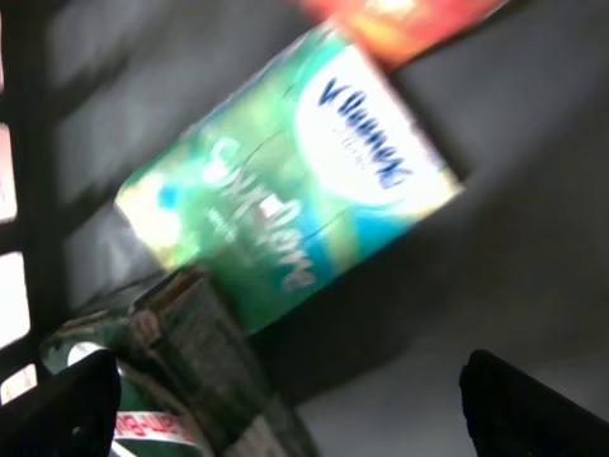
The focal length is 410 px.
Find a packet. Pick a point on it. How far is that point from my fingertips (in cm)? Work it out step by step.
Where the fingertips would meet: pixel (283, 375), depth ~ 9.5 cm
Packet: pixel (305, 173), depth ~ 10.1 cm
Ahead = object depth - fingertip depth = 10.1 - 9.5 = 0.6 cm
Right of the fingertips ~ 0.5 cm
Down from the fingertips ~ -4.7 cm
Distance = sqrt(ahead**2 + right**2 + down**2) = sqrt(0.6**2 + 0.5**2 + (-4.7)**2) = 4.8 cm
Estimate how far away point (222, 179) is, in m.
0.10
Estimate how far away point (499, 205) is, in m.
0.13
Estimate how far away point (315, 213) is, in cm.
10.2
